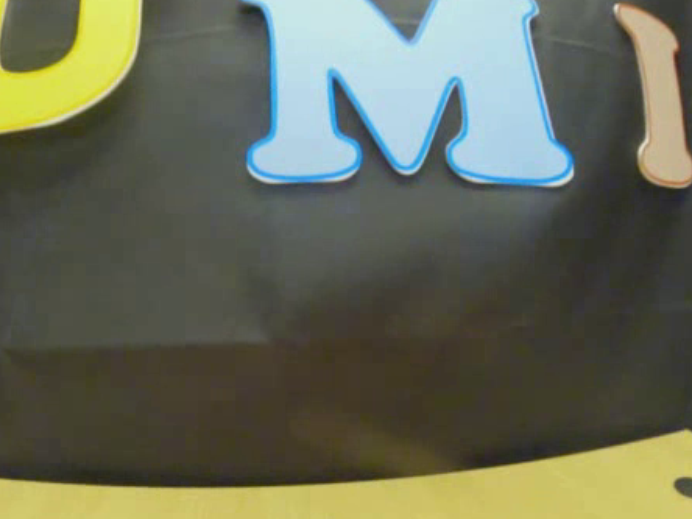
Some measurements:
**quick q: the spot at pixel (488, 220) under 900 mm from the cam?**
yes

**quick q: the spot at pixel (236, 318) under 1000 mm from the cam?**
yes

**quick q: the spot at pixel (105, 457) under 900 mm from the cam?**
yes

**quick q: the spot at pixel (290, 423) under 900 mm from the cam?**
yes

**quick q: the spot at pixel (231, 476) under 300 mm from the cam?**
no

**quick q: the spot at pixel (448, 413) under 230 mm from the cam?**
no

